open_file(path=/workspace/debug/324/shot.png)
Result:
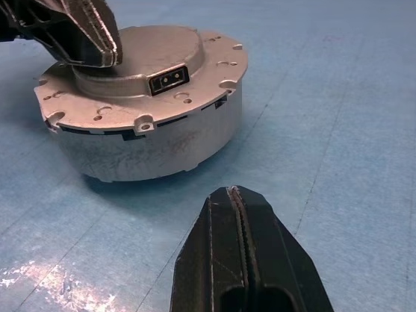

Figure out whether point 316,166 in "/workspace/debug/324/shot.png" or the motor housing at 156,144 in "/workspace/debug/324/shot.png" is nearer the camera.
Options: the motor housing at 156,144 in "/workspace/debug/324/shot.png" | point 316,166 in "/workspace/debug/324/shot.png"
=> the motor housing at 156,144 in "/workspace/debug/324/shot.png"
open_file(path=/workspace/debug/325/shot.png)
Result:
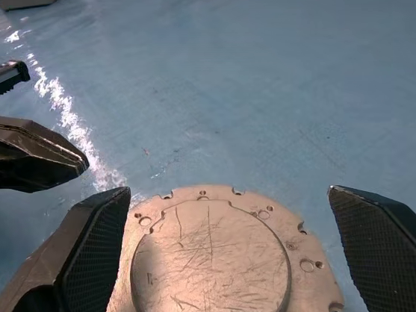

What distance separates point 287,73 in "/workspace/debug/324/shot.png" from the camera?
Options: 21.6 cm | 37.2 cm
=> 21.6 cm
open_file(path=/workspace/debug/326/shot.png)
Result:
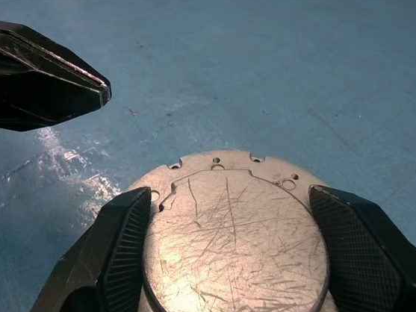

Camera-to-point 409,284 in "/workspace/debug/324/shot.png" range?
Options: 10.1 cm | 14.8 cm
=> 10.1 cm
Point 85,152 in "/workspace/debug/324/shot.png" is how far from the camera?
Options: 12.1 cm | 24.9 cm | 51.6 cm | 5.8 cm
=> 12.1 cm
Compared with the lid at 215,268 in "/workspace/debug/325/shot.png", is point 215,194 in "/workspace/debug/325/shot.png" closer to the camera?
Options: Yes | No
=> No
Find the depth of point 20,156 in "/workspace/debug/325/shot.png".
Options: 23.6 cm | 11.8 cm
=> 11.8 cm
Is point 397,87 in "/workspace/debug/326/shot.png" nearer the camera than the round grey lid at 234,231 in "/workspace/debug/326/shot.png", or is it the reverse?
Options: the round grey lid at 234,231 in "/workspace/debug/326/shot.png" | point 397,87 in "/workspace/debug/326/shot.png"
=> the round grey lid at 234,231 in "/workspace/debug/326/shot.png"
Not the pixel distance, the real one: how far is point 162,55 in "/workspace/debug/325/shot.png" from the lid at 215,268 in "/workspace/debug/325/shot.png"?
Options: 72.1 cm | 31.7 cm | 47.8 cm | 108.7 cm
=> 31.7 cm
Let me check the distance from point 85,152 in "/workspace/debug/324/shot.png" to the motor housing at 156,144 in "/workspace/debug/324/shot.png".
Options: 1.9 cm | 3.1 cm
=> 3.1 cm
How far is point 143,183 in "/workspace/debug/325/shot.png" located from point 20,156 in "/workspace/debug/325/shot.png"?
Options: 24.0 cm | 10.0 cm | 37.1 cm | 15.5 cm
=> 10.0 cm
